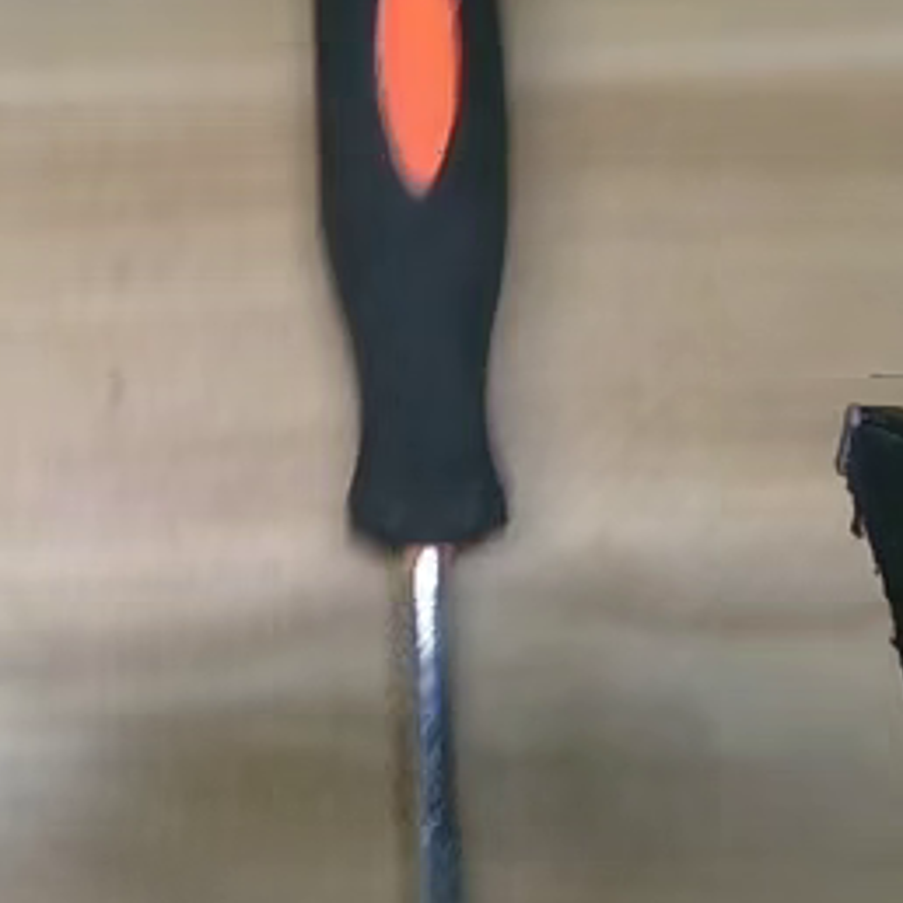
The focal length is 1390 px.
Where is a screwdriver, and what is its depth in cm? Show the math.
Pixel: (407, 57)
Edge pixels: (349, 503), (506, 500)
Size in the image = sqrt((506 - 349)^2 + (503 - 500)^2) = 157 px
Real size ≈ 1.9 cm
Distance from the camera = focal length * real size / size in the image = 1390 * 1.9 / 157 = 16.8 cm
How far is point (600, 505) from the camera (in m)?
0.171
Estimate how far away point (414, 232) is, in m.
0.164
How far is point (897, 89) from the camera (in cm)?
18.2
